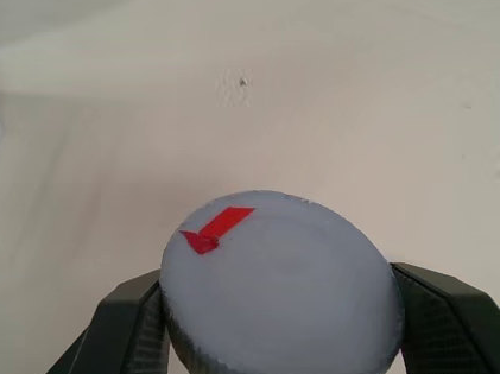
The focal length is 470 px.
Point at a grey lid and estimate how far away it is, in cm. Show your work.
Pixel: (285, 314)
Endpoints: (165, 303), (400, 303)
Span in pixels = 400 - 165 = 235 px
Real span ≈ 4.5 cm
Depth = focal length × real span / span in pixels = 470 × 4.5 / 235 = 9.0 cm
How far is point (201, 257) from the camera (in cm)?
9.2
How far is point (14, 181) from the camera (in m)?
0.226
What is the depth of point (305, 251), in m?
0.096
